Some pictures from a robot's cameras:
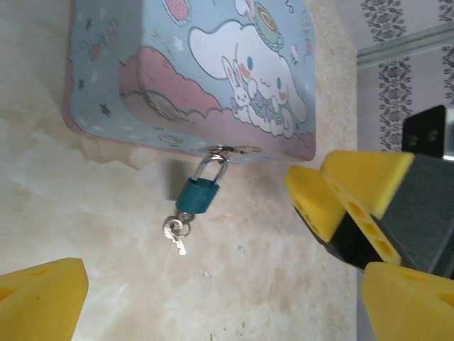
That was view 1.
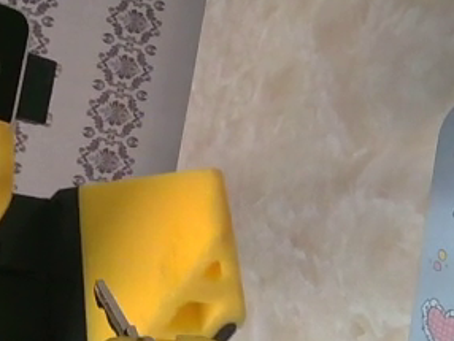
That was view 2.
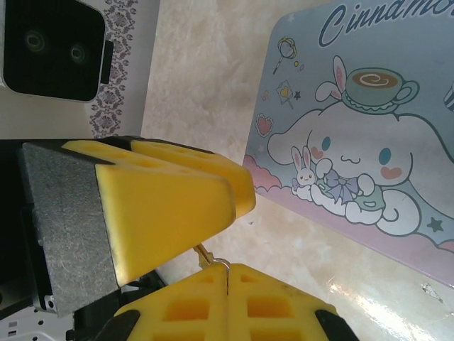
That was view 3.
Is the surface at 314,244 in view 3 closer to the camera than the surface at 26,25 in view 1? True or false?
False
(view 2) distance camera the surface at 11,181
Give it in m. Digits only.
0.095
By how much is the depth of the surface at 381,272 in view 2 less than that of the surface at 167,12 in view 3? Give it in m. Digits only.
0.218
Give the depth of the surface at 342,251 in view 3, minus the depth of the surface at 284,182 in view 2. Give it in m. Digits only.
-0.258
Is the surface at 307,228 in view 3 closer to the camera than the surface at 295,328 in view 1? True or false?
True
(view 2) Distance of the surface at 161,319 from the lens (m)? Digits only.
0.134
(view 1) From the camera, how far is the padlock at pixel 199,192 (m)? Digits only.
0.191
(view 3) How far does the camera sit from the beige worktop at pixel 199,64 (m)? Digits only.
0.453
